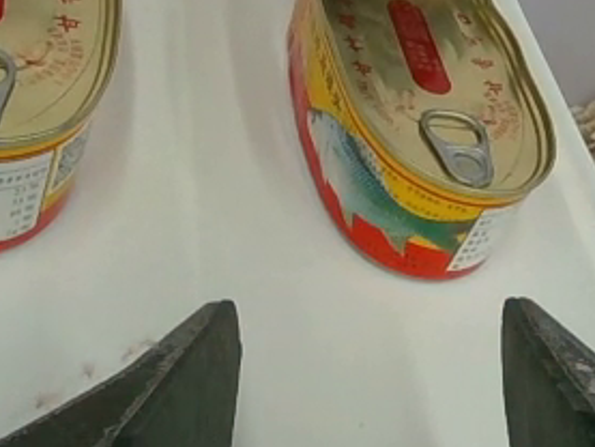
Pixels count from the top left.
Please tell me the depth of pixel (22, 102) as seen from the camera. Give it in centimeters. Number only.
20.6
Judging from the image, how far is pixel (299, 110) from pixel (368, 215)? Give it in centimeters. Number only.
5.6
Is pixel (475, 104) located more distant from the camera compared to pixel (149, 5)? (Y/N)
N
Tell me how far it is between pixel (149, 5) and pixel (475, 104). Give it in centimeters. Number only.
12.7
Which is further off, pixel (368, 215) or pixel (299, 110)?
pixel (299, 110)
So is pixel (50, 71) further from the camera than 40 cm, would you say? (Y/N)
N
